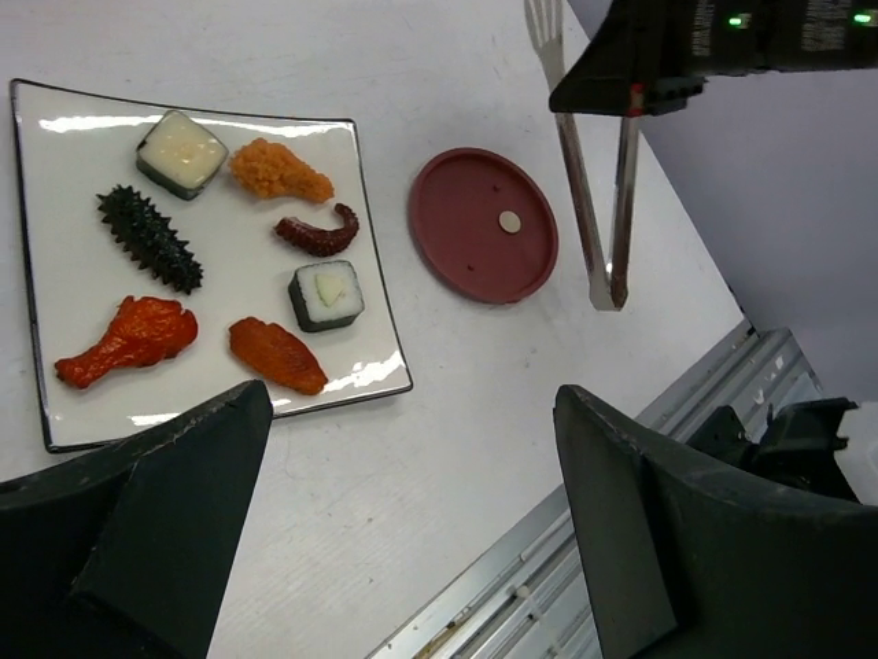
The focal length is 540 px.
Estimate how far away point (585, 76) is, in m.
0.391
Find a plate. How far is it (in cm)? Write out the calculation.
Location: (77, 137)
Edges: (27, 267), (369, 220)
Size in pixels = √((369 - 27)² + (267 - 220)²) = 345 px
Real size ≈ 22.3 cm
Depth = focal length × real size / size in pixels = 540 × 22.3 / 345 = 34.9 cm
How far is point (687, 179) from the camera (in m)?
0.684
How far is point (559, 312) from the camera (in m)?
0.499
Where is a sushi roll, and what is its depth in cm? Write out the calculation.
Location: (324, 288)
Edges: (293, 304), (358, 288)
Size in pixels = √((358 - 293)² + (304 - 288)²) = 67 px
Real size ≈ 4.5 cm
Depth = focal length × real size / size in pixels = 540 × 4.5 / 67 = 36.3 cm
